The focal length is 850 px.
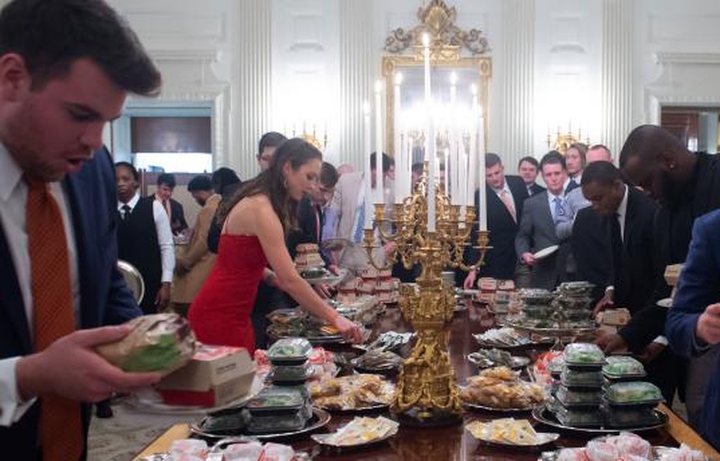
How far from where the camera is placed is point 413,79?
31.1ft

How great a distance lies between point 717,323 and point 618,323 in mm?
1296

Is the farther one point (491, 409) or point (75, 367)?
point (491, 409)

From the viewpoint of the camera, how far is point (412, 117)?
2992mm

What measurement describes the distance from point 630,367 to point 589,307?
1.43 metres

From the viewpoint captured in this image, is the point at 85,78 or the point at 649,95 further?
the point at 649,95

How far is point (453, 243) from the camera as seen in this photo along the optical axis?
7.20 feet

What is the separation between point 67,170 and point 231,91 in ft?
29.0

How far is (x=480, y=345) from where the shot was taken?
3.12 metres

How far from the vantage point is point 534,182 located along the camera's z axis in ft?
28.5

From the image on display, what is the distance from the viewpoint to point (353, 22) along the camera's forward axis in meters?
9.77

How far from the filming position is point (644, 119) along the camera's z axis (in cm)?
959

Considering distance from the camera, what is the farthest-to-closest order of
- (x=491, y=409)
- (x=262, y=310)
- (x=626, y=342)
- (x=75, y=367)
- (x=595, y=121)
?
(x=595, y=121)
(x=262, y=310)
(x=626, y=342)
(x=491, y=409)
(x=75, y=367)

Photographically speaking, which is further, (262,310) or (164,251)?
(164,251)

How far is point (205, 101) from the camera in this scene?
10078 millimetres

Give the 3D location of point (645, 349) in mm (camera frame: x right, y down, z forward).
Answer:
(1037, 430, 2999)

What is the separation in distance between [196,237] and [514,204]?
107 inches

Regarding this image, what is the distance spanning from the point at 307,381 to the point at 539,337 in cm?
118

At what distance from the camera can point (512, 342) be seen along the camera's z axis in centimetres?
309

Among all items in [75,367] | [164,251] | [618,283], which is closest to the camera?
[75,367]

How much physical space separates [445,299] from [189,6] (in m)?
8.81

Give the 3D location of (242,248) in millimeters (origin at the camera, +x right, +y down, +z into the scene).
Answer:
(-449, 73, 3370)

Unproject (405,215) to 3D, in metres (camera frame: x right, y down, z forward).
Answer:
(0.12, -0.04, 2.16)
